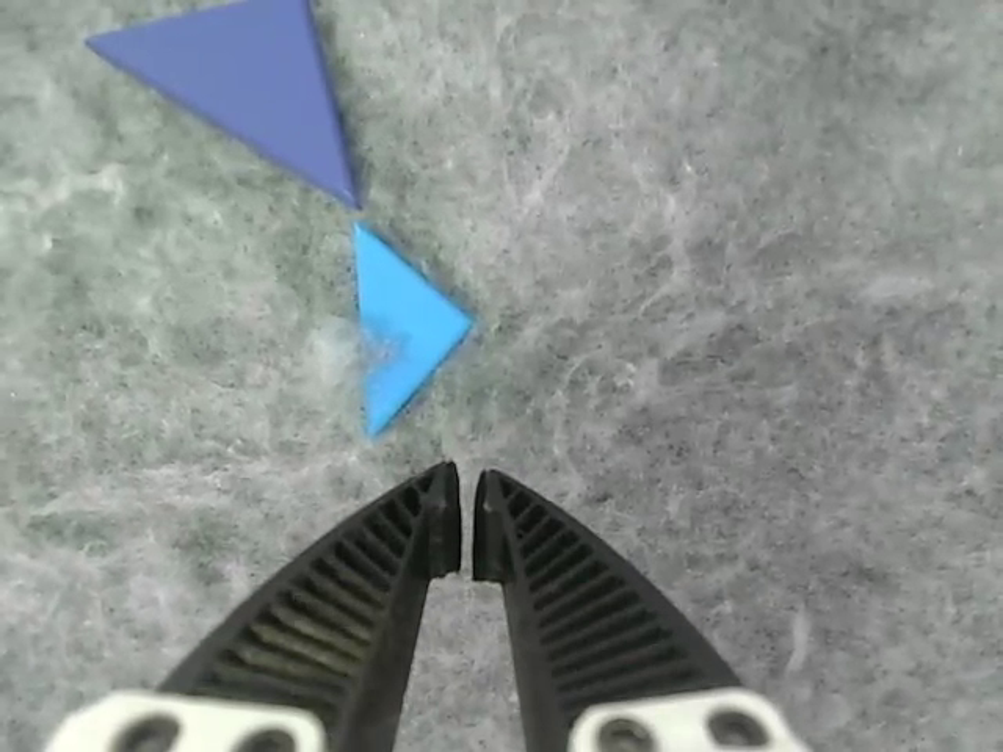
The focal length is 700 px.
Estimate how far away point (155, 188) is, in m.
0.161
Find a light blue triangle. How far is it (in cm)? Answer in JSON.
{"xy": [400, 329], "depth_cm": 15.7}
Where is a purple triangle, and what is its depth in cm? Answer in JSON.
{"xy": [253, 80], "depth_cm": 15.4}
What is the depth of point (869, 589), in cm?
16.5
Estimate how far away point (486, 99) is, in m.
0.163
